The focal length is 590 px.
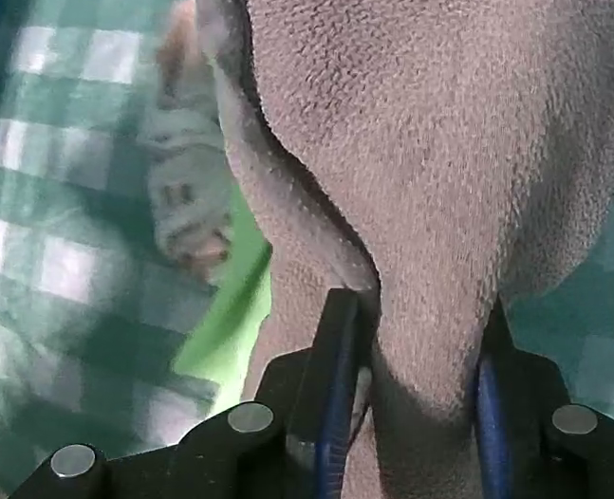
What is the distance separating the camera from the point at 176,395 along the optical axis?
0.911ft

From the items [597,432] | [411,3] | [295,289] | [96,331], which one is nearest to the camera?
[597,432]

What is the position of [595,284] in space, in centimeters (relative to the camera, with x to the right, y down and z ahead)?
(12.0, 1.8, 22.6)

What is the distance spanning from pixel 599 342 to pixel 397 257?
0.166 meters

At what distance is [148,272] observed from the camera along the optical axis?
0.285 meters

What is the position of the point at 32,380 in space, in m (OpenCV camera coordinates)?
(-0.158, 0.078, 0.303)

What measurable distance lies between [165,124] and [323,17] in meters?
0.149

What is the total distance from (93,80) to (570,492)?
30.7 centimetres

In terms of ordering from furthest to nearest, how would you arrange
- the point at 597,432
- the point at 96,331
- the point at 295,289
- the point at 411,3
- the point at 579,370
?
1. the point at 96,331
2. the point at 579,370
3. the point at 295,289
4. the point at 411,3
5. the point at 597,432

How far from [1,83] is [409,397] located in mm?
329

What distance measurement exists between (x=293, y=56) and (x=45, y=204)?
0.822ft

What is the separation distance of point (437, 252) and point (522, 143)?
0.93 inches

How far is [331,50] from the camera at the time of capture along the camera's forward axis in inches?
3.96

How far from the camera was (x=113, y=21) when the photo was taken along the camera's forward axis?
11.88 inches

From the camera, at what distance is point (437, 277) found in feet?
0.323

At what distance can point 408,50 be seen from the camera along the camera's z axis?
98 mm

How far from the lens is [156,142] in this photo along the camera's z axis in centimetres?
22.8

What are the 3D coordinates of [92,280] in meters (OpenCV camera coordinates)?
(-0.113, 0.019, 0.294)

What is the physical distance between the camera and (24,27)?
12.66 inches

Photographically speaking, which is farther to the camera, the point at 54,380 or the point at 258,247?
the point at 54,380

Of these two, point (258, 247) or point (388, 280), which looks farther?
point (258, 247)

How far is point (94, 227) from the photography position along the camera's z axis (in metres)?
0.296

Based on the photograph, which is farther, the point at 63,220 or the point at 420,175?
the point at 63,220
